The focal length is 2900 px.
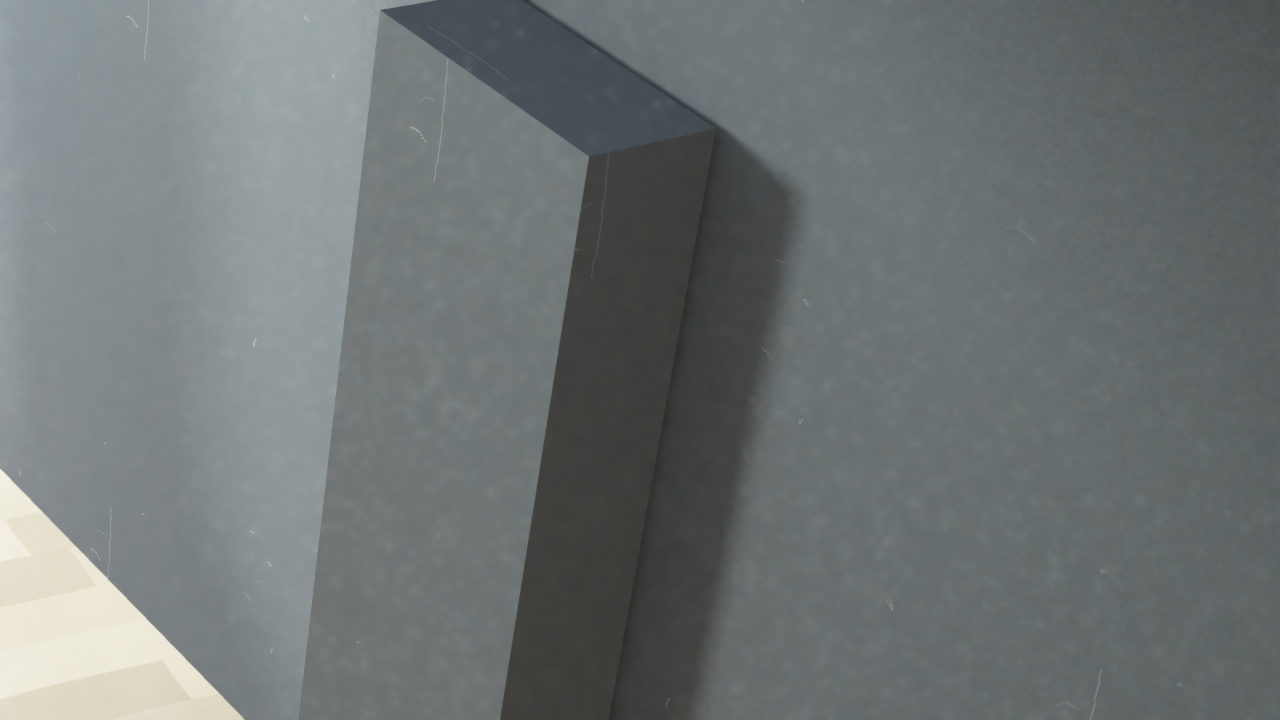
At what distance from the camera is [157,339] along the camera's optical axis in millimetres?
602

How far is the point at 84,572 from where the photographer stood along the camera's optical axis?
798 millimetres

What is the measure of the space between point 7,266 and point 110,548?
0.223ft

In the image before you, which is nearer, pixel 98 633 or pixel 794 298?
pixel 794 298

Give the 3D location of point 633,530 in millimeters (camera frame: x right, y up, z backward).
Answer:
(-1, -28, -481)

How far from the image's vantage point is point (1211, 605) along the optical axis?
389 mm

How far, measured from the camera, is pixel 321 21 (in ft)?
1.731

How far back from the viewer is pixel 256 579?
0.591m

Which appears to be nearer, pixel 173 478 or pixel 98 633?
pixel 173 478

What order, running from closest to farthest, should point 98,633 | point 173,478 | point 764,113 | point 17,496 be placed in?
point 764,113 → point 173,478 → point 98,633 → point 17,496

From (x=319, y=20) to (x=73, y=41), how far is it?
0.095 meters

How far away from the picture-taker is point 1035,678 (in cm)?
41.9

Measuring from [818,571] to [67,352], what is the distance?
242 mm

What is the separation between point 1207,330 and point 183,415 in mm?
279

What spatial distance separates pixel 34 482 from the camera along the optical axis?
0.662m

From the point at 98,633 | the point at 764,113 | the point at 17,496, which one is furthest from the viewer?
the point at 17,496

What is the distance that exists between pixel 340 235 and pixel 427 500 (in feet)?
0.241

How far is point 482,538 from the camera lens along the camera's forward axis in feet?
1.557

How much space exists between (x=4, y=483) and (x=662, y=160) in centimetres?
43.5

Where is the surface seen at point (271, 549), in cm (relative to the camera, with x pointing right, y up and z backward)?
(-7.4, -3.8, -58.4)

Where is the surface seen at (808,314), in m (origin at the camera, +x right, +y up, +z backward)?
(0.026, 0.007, -0.440)

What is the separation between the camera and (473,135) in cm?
45.2
